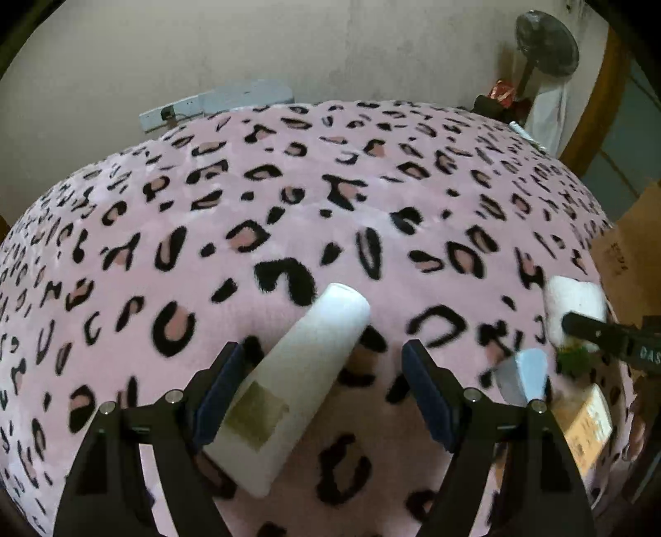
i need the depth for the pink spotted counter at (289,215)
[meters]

About 0.179 m

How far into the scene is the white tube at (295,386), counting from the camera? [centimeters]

About 9.7 cm

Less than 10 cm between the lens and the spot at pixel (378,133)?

Nope

